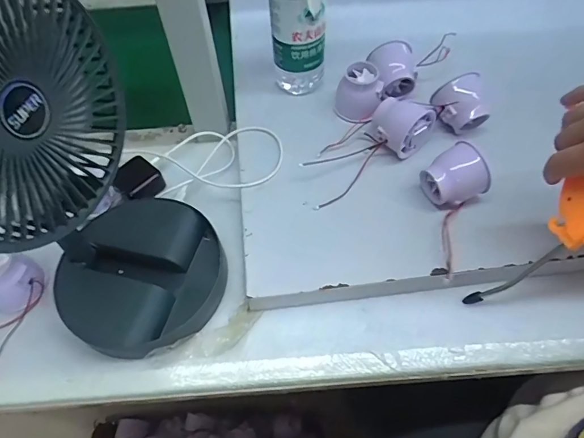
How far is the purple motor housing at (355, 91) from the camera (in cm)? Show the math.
Edge pixels: (358, 61), (358, 122)
Real size ≈ 7.2 cm
Size in pixels = 122 - 61 = 61 px
Focal length ≈ 430 px
Depth = focal length × real size / size in pixels = 430 × 7.2 / 61 = 50.8 cm
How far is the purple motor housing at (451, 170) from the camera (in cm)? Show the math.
Edge pixels: (426, 197), (484, 157)
Real size ≈ 7.2 cm
Size in pixels = √((484 - 426)² + (197 - 157)²) = 70 px
Depth = focal length × real size / size in pixels = 430 × 7.2 / 70 = 44.2 cm
